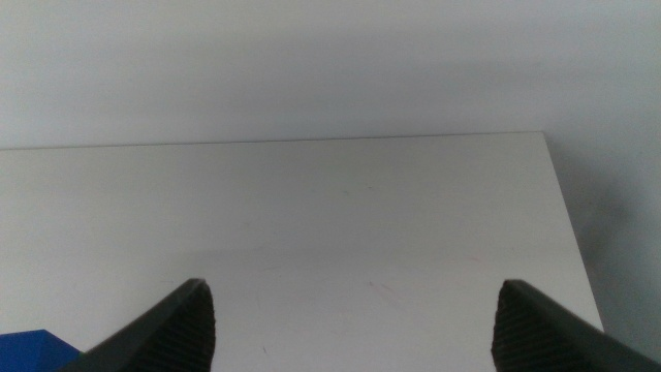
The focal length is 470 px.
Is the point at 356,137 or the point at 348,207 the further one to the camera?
the point at 356,137

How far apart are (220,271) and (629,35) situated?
1.753 ft

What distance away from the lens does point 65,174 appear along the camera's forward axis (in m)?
0.671

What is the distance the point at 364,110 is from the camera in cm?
62.4

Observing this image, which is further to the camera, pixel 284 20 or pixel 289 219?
pixel 289 219

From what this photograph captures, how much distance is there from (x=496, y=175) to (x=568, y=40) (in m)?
0.173

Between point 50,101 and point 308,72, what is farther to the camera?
point 50,101

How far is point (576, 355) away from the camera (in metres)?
0.084

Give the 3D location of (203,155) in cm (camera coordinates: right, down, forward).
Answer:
(-18.1, -4.2, 66.7)

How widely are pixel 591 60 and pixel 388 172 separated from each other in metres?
0.269

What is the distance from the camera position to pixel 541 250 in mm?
522

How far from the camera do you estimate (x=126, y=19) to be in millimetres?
548

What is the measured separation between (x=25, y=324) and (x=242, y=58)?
397 millimetres

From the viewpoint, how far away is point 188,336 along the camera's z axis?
0.326ft

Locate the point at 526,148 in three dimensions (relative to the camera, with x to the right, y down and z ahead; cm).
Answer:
(25.6, -4.8, 61.6)

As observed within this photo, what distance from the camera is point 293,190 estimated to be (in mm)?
612

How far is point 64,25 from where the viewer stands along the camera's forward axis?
0.560 meters
